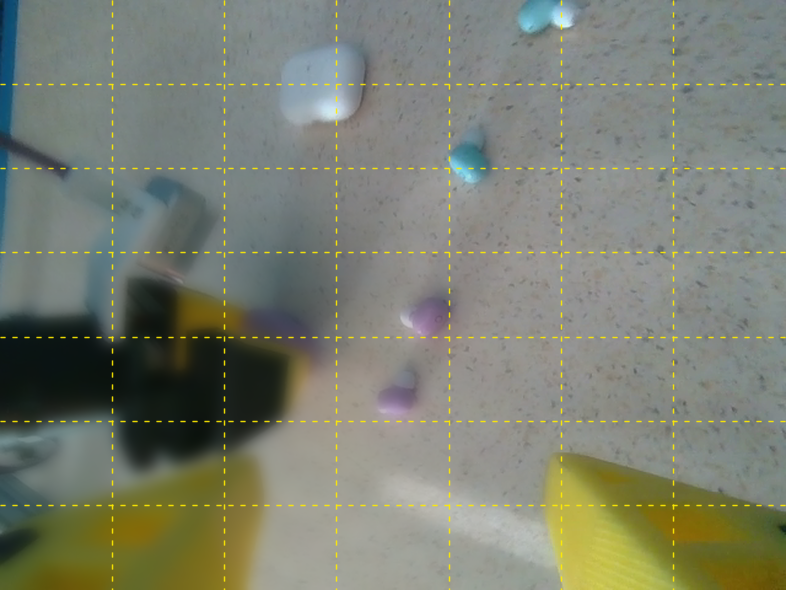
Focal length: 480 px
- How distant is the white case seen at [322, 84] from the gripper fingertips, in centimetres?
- 25.2 centimeters
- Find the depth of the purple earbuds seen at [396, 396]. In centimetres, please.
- 26.0 centimeters
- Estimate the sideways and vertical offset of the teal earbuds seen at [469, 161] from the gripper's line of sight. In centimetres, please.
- right 3.5 centimeters, up 2.8 centimeters
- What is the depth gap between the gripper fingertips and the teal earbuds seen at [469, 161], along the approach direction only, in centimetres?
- 17.7 centimeters
